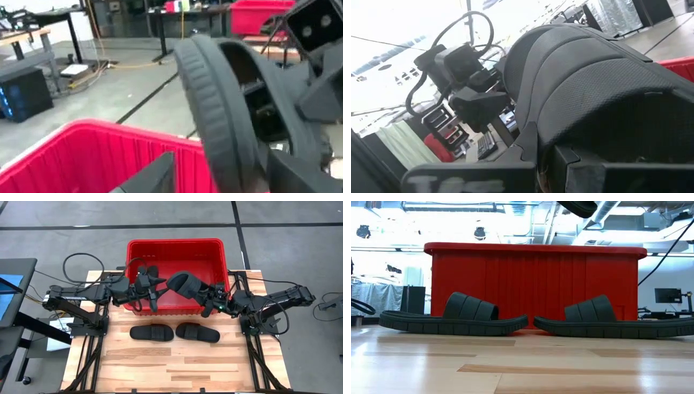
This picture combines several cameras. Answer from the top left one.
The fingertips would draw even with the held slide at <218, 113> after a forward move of 1.2 inches.
